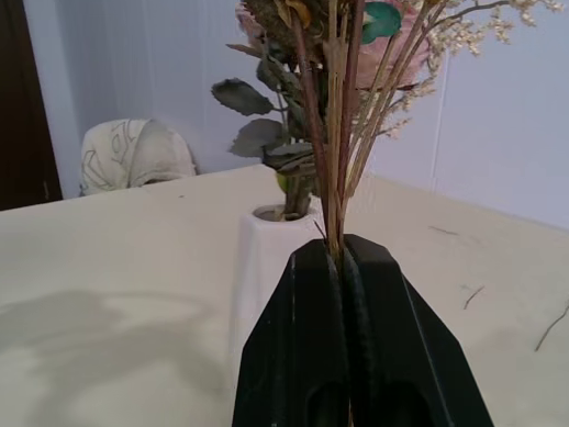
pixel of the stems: 337,132
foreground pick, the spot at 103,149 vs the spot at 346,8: The spot at 346,8.
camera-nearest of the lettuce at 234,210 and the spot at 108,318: Not found.
